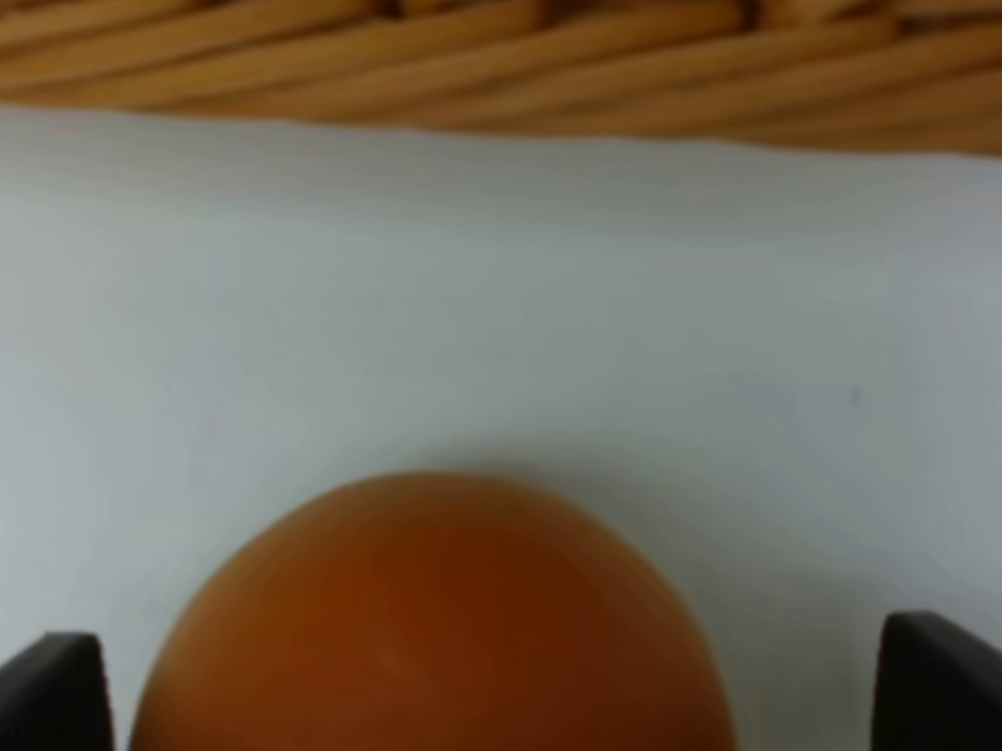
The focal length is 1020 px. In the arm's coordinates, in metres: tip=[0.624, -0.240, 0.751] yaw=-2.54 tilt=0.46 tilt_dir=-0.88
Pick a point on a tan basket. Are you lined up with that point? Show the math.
Tan basket: at (849, 75)
Going straight down, the gripper lands at: (495, 679)
Error right in the picture ≈ 0.030 m
Error up in the picture ≈ 0.056 m
Picture right, in the arm's axes = (cos(yaw), sin(yaw)) = (cos(-2.54), sin(-2.54)) = (-0.824, -0.566)
Picture up, in the arm's axes = (-sin(yaw), cos(yaw)) = (0.566, -0.824)
Move = error right × picture right + error up × picture up = 0.030 × (-0.824, -0.566) + 0.056 × (0.566, -0.824) = (0.007, -0.063) m
Goal = tip + move = (0.624, -0.240) + (0.007, -0.063) = (0.631, -0.303) m
Length of the move = √(0.007² + (-0.063)²) = 0.063 m
Lined up (within 0.02 m)? 0.063 ≥ 0.02, so no
